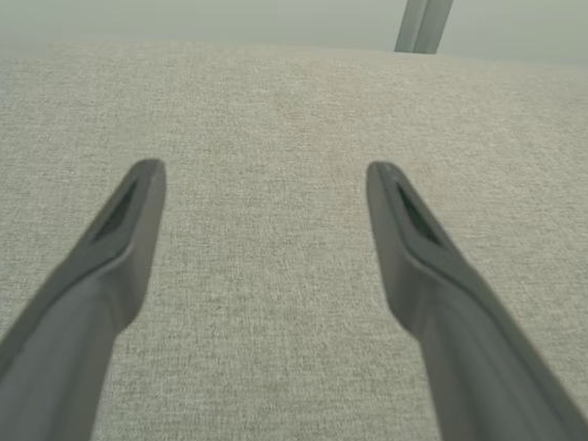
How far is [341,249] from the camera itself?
24.5 cm

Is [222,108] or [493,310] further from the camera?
[222,108]

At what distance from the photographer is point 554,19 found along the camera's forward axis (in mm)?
767

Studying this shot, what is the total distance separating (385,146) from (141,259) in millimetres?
248

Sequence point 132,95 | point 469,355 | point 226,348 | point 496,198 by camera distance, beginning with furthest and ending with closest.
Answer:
point 132,95, point 496,198, point 226,348, point 469,355

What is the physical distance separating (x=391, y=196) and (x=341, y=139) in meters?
0.221

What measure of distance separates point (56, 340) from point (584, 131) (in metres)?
0.388

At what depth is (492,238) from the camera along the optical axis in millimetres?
267

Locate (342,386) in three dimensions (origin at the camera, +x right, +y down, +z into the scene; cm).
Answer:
(1.8, 6.1, 20.0)

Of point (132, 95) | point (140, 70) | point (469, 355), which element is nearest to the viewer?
point (469, 355)

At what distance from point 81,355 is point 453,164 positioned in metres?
0.276

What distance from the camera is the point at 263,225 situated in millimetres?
249

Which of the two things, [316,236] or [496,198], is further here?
[496,198]

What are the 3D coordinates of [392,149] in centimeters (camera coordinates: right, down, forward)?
(6.0, -4.3, 31.3)

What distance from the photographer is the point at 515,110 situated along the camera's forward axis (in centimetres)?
37.8

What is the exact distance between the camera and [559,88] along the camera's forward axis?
1.406 ft

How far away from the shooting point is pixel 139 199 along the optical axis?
0.295 ft

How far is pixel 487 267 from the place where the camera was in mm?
252

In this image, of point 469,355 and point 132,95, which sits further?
point 132,95

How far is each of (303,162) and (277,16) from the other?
48.6 cm

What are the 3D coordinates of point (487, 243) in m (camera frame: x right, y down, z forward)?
(0.096, 0.011, 0.264)

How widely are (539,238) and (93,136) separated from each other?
0.248 m

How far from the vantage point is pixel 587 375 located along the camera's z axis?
8.67 inches
